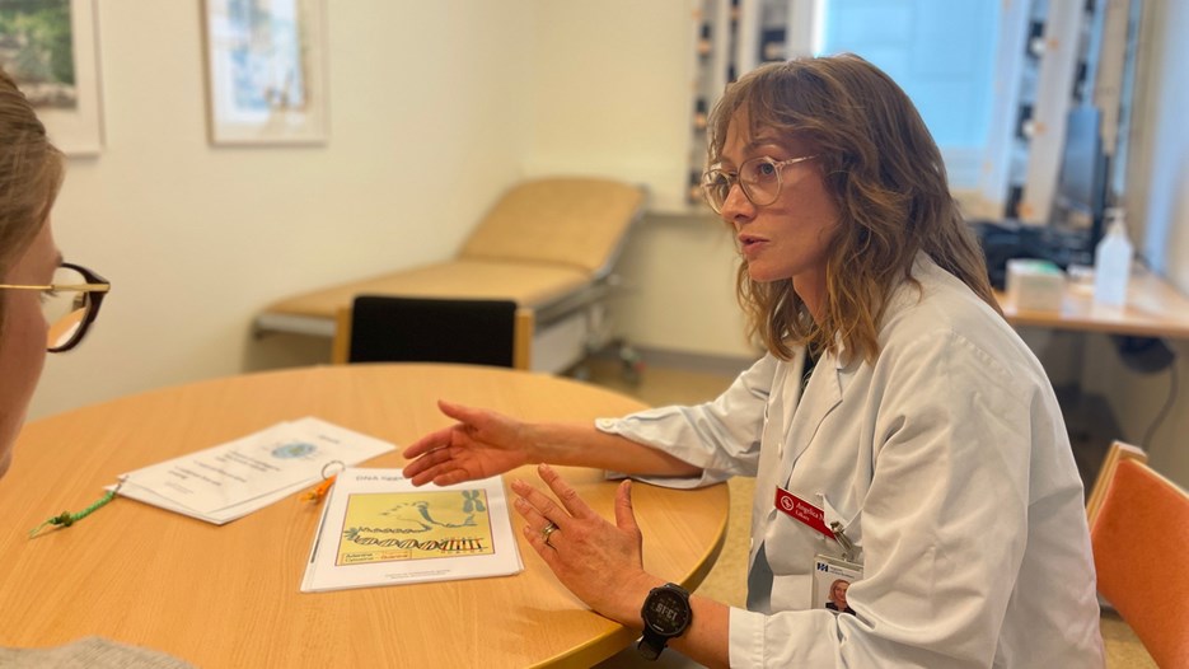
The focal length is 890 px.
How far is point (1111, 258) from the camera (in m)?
2.600
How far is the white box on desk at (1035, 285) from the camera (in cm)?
247.1
